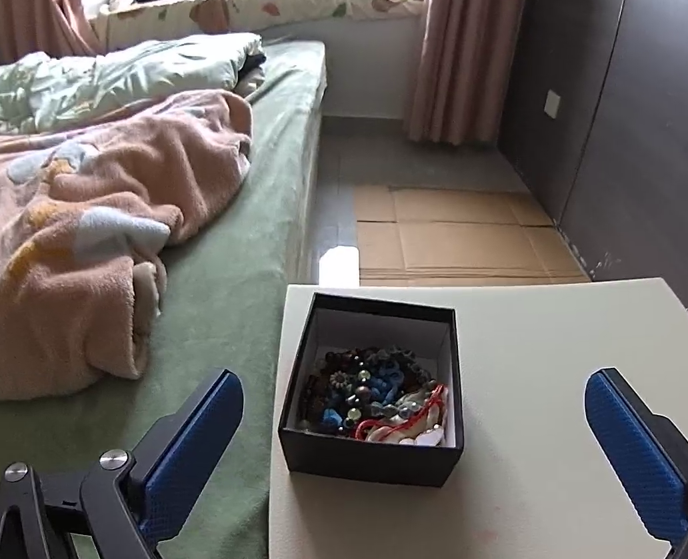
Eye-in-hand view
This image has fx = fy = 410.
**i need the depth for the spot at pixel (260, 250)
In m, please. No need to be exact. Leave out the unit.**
0.43

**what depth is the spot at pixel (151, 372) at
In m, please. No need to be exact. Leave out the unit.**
0.30

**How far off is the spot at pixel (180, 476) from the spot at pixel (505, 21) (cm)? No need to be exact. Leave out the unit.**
173

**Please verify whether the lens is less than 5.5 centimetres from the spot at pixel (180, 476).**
Nope

